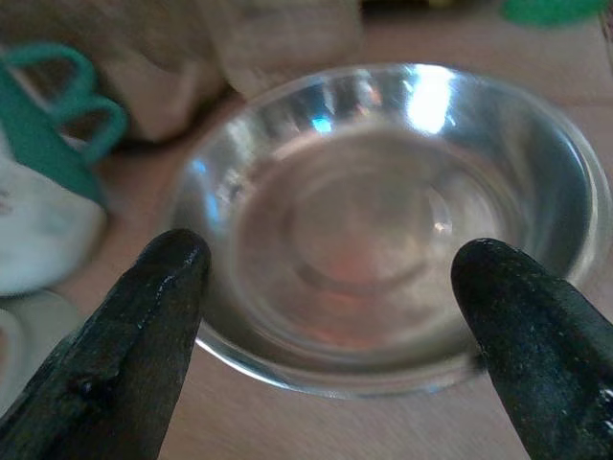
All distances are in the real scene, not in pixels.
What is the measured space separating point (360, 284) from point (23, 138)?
0.480 feet

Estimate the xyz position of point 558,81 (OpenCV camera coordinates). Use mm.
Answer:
(136, -80, 208)

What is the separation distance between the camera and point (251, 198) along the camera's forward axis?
203mm

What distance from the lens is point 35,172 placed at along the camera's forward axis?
154mm

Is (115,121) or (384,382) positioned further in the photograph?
(115,121)

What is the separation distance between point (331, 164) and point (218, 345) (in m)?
0.12

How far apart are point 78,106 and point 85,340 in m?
0.16

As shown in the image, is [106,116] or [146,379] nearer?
[146,379]

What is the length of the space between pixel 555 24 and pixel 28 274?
0.32 m

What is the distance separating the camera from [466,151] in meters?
0.19

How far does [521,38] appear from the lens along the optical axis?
0.24m

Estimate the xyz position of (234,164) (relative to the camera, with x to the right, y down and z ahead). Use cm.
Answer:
(-4.0, -3.4, 20.4)

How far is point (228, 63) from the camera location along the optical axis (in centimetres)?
22.6

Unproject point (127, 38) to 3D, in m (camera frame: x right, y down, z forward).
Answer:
(-0.089, -0.093, 0.186)

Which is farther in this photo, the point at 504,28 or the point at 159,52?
the point at 504,28

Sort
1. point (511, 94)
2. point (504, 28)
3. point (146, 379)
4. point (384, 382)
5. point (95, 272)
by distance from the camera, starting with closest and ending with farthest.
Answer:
point (146, 379) < point (384, 382) < point (511, 94) < point (95, 272) < point (504, 28)

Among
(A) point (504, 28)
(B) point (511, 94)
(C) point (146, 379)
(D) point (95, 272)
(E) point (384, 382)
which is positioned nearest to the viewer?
(C) point (146, 379)

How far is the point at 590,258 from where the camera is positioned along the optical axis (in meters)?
0.13

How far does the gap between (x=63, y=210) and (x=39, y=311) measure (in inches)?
2.10

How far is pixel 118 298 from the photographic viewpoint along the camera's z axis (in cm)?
6.9

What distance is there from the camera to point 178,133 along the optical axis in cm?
22.8

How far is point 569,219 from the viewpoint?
5.56 inches

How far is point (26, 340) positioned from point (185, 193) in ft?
0.31
